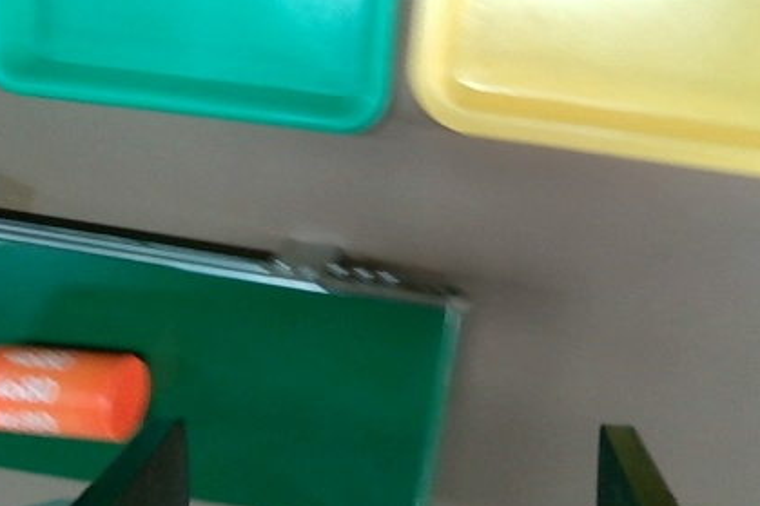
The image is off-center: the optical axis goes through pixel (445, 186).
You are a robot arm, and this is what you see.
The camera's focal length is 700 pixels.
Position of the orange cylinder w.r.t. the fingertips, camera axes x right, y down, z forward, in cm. (-22.3, 5.4, 22.3)
